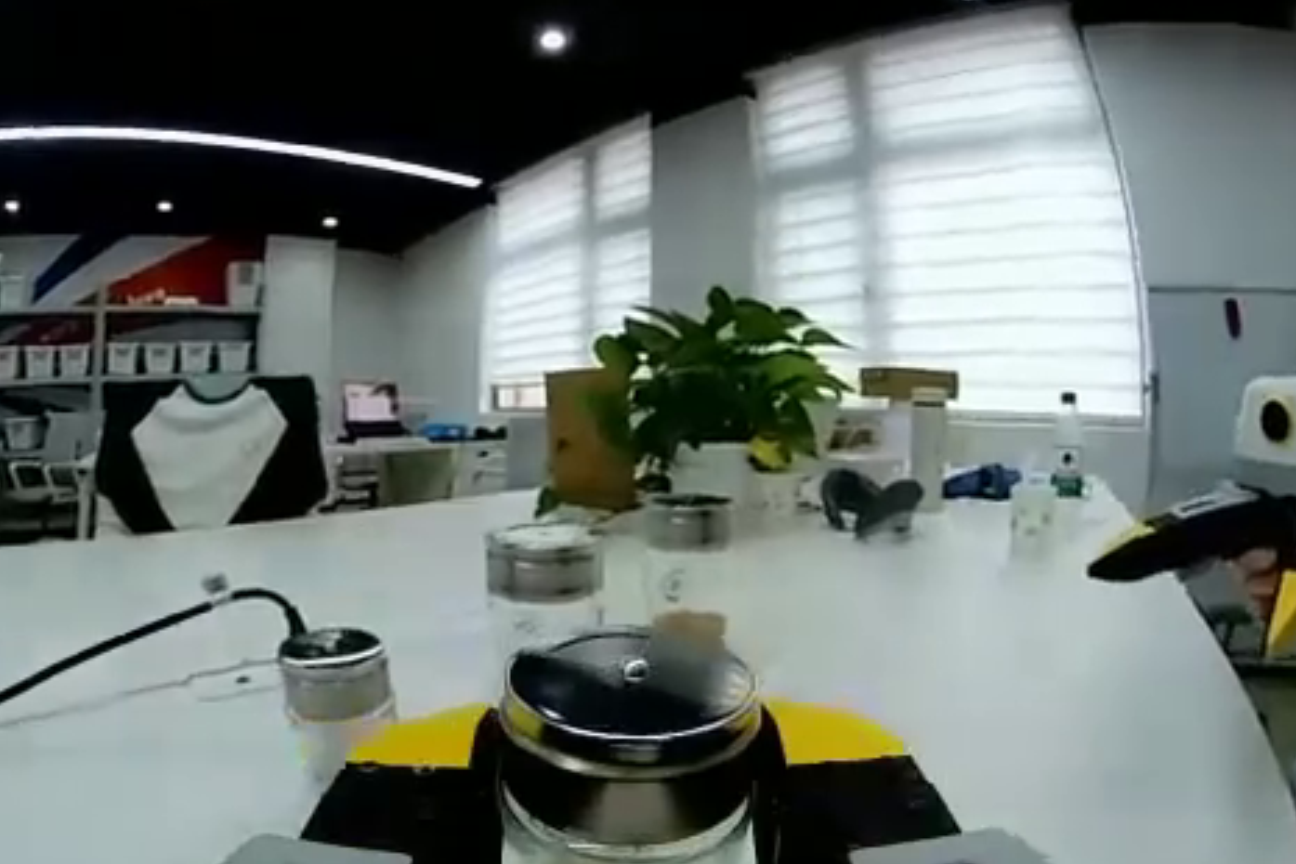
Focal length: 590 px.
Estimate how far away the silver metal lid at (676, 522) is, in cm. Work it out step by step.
Actual size ≈ 5.1 cm
Edges: (645, 522), (731, 522)
Apparent size = 731 - 645 = 86 px
Depth = focal length · actual size / apparent size = 590 · 5.1 / 86 = 35.0 cm
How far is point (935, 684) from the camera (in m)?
0.331
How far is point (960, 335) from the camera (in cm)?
200.8
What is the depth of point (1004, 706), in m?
0.286
